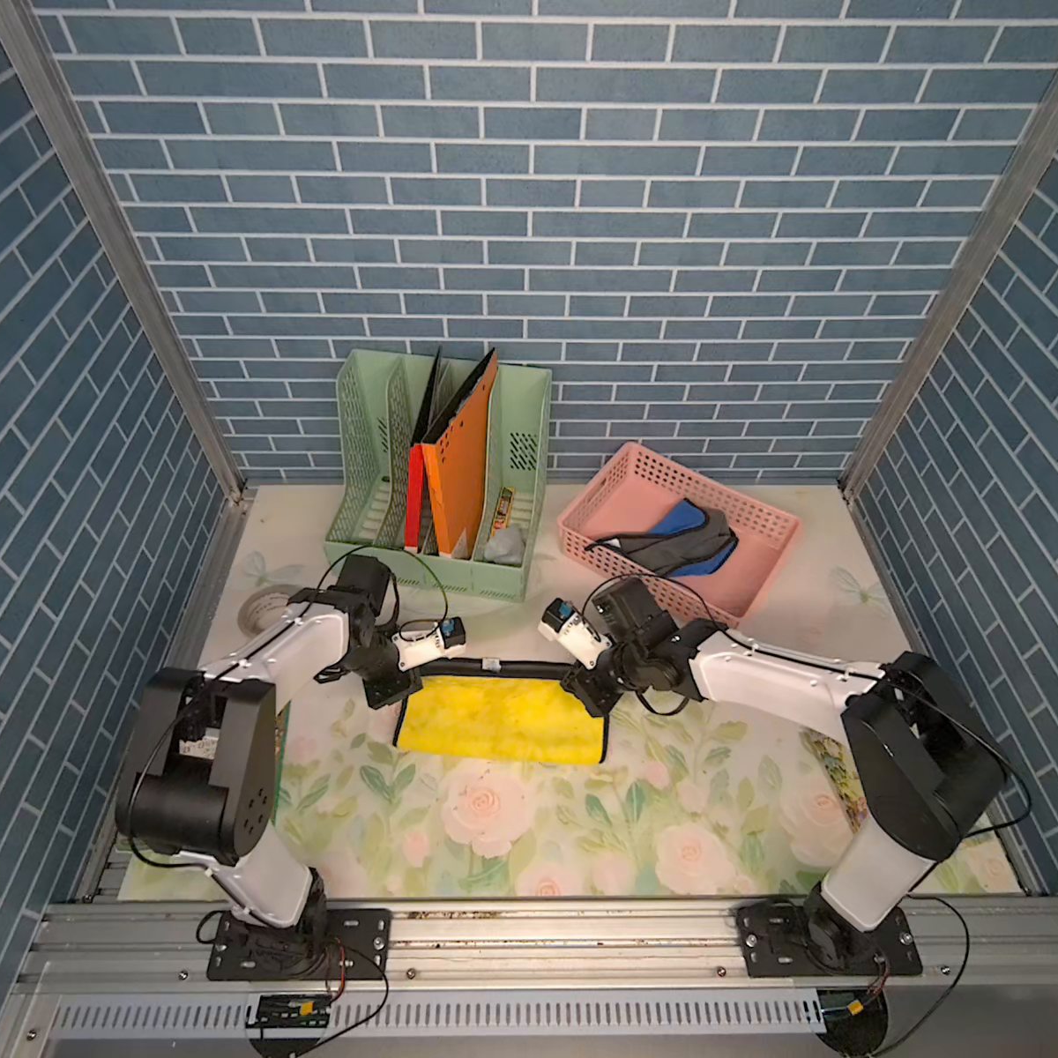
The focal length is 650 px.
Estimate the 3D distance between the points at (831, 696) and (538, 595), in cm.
60.1
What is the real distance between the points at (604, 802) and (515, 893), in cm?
16.0
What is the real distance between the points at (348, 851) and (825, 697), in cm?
61.4
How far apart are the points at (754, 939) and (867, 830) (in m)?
0.291
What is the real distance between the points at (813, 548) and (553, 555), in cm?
45.8
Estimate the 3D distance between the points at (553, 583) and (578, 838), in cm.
40.8
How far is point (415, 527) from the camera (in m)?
0.978
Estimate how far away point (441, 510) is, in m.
0.921
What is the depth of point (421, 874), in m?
0.802
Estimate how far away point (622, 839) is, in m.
0.832
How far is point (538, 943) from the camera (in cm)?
76.7
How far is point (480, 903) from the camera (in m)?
0.784
